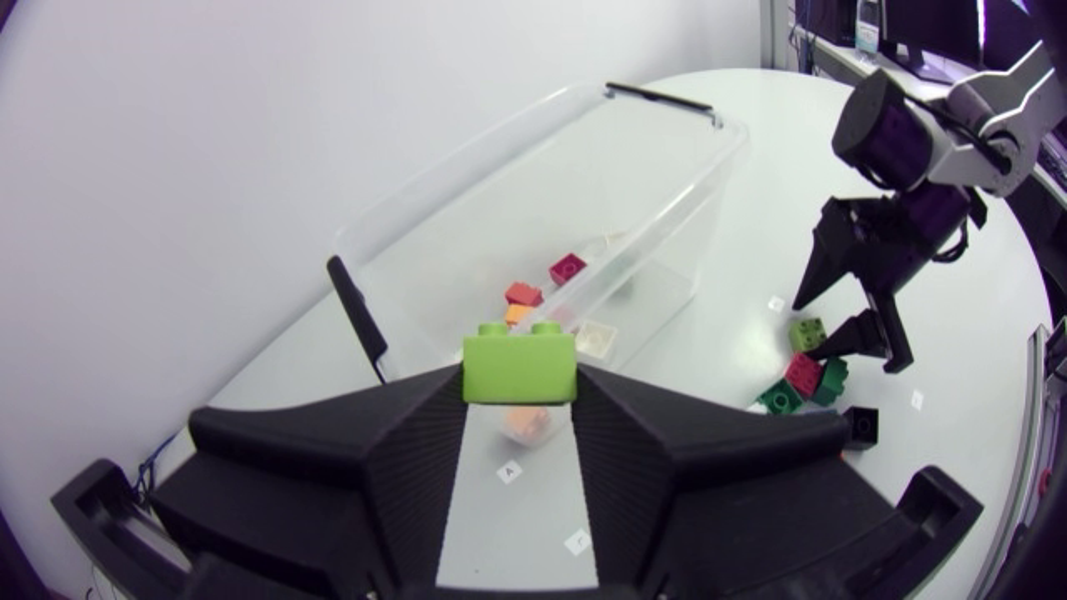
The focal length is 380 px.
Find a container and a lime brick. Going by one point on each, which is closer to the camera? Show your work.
Container: at (437, 189), depth: about 29.6 cm
Lime brick: at (520, 362), depth: about 10.1 cm
Compare the depths: 10.1 < 29.6
Closer to the camera: lime brick
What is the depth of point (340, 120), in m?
0.424
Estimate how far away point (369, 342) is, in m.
0.176
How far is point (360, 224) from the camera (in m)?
0.269
